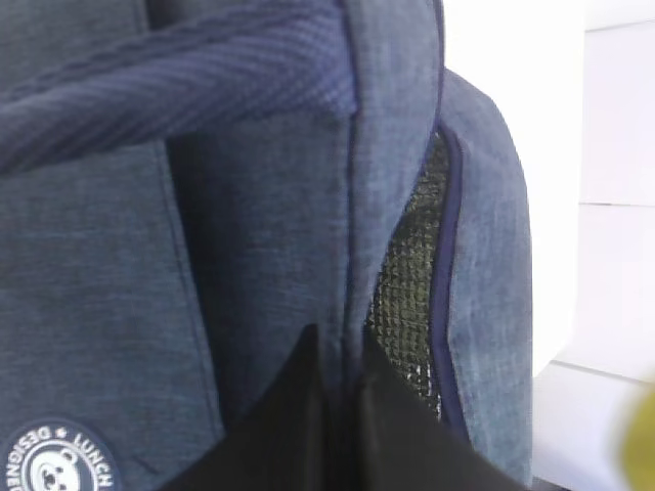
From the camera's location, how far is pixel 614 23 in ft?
2.342

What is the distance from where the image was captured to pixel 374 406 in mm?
82

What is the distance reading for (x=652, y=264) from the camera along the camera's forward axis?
0.753 m

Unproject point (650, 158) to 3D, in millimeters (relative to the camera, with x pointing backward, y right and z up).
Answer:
(-724, 460, 101)

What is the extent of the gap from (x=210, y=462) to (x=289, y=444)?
0.011 meters

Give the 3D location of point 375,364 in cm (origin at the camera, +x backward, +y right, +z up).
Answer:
(-9.6, 0.9, -2.6)

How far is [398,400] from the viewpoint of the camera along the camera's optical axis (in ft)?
0.277

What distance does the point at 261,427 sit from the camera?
0.250ft

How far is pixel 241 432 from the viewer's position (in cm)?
7.5

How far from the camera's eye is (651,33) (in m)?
0.689

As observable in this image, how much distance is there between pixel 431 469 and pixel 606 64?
32.25 inches

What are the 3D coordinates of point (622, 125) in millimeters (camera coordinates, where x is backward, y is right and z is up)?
(-738, 429, 151)

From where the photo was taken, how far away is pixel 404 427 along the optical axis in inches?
3.00

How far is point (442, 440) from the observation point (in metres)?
0.073
